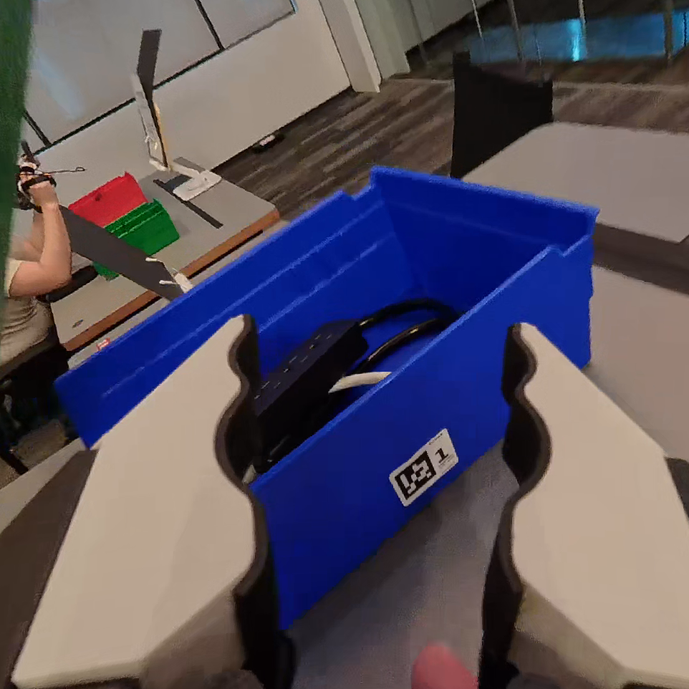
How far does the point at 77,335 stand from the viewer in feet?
5.683

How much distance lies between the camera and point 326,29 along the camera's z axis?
16.869 feet

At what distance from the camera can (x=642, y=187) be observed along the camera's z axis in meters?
0.473

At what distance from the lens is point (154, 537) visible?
7.7cm

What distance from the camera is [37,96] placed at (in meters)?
4.453

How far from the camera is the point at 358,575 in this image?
0.303m

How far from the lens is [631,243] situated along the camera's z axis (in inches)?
16.65

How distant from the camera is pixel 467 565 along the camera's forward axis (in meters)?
0.281

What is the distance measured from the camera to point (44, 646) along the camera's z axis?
64 mm
